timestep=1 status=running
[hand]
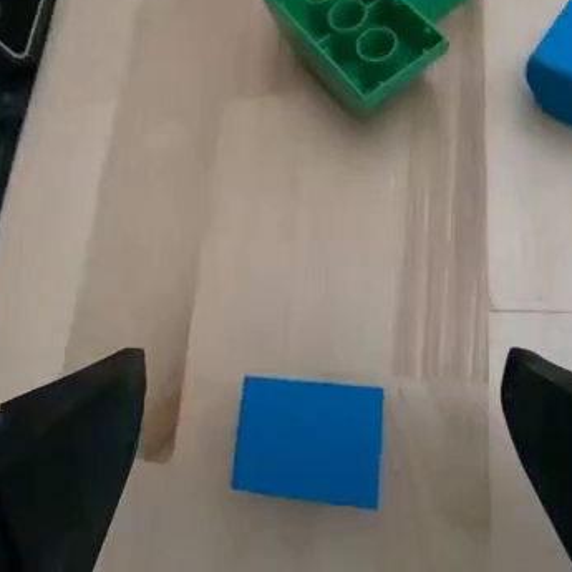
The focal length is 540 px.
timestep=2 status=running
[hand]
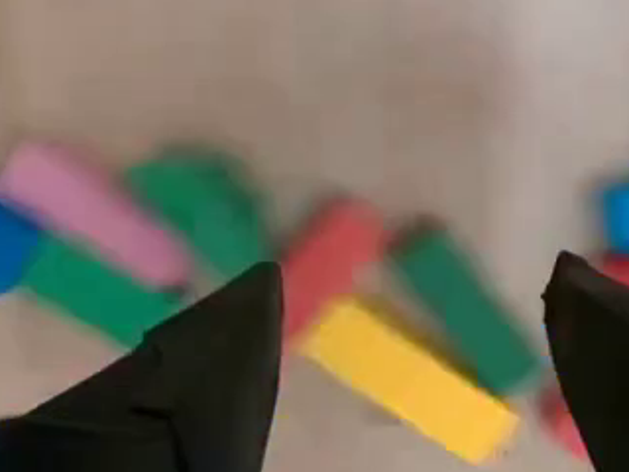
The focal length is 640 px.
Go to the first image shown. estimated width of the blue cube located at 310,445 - 3.8 centimetres.
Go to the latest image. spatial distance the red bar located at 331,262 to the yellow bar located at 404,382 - 5.7 centimetres.
